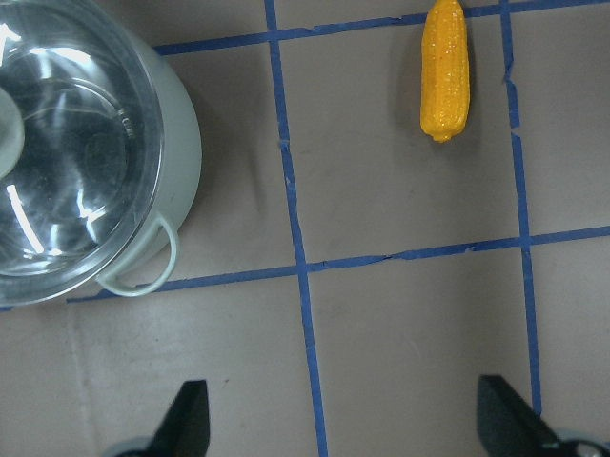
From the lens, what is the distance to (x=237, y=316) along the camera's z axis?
464 mm

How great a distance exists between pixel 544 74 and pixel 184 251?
41.1 centimetres

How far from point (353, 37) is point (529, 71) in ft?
0.601

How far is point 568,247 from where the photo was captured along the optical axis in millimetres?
463

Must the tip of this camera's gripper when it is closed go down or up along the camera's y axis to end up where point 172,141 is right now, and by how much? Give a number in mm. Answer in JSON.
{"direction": "up", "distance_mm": 125}

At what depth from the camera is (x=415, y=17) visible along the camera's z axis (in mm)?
444

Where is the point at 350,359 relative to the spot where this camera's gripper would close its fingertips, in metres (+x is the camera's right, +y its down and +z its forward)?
(0.034, 0.079, 0.308)

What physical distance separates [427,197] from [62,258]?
33.8cm

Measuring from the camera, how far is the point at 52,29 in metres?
0.323

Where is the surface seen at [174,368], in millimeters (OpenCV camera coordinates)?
(-139, 147, 467)

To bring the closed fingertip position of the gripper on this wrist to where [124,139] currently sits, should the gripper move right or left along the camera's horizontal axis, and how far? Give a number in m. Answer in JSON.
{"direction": "left", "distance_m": 0.156}

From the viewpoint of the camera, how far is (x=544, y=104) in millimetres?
451

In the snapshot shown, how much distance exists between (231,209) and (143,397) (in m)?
0.221

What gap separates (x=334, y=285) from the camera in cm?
46.3

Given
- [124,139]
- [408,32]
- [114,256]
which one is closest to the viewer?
[114,256]

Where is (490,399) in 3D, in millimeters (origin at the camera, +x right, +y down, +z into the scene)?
(56, 52, 134)

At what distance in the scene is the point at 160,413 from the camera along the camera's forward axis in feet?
1.544

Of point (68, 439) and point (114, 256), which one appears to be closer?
point (114, 256)

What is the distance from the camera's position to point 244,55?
0.444 meters

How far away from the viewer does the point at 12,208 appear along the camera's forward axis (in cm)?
33.7

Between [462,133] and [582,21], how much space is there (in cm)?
16.6

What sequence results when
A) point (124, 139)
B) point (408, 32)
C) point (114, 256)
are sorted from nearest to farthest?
point (114, 256) < point (124, 139) < point (408, 32)

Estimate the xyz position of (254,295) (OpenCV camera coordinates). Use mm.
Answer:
(-55, 69, 462)

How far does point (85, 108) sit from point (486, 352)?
44.7cm

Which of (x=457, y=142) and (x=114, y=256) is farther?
(x=457, y=142)

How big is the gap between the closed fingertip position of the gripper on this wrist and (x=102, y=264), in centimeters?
23.1
